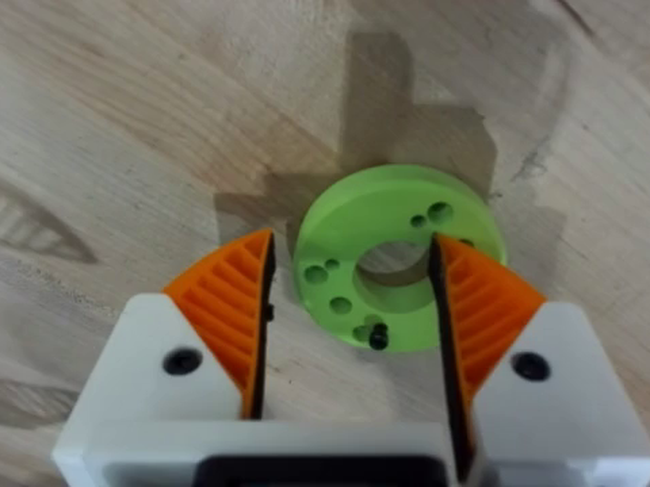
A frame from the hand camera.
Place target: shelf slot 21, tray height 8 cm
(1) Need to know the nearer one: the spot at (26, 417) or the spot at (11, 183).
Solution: the spot at (11, 183)
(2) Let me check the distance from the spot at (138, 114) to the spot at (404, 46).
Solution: 0.104 m
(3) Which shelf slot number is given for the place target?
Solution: The place target is shelf slot 21.
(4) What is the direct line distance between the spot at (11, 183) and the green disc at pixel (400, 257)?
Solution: 0.170 m
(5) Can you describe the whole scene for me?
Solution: A camera looks down at a pale wooden surface with visible grain and a few darker marks. A round green piece with a large central hole and several smaller holes sits near the middle, casting shadows around it. Two white gripper jaws with ribbed orange fingers come in from the bottom of the view.
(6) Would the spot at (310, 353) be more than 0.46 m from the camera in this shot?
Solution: no
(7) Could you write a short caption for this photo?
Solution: A gripper with orange fingers reaches for a green ring on a wooden surface.
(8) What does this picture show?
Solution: It shows a bright green ring-shaped object with several small holes lying on a wooden surface, with a gripper's two orange and white fingers on either side.
